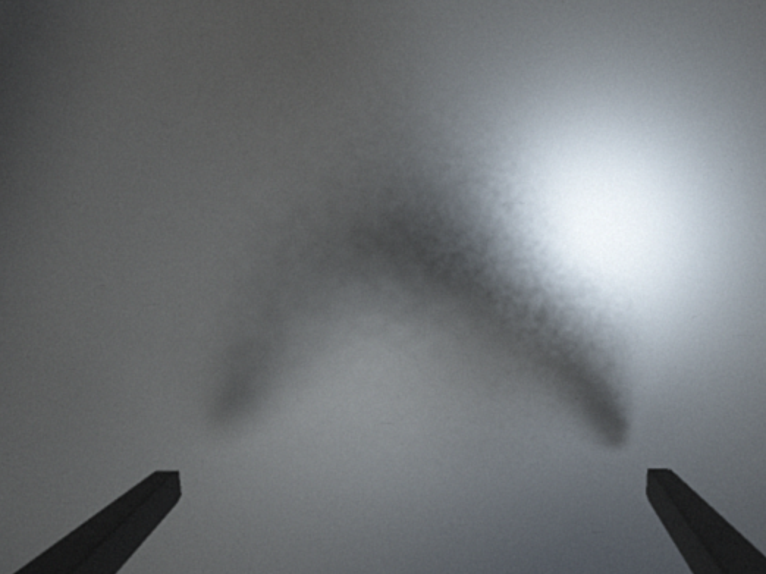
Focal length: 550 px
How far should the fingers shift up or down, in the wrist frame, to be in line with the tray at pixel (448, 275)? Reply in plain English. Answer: I'd say 4 centimetres up.
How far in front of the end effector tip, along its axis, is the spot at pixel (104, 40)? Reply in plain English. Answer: 1 centimetre forward.
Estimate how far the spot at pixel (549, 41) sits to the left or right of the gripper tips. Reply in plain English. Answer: 3 centimetres to the right, more or less.
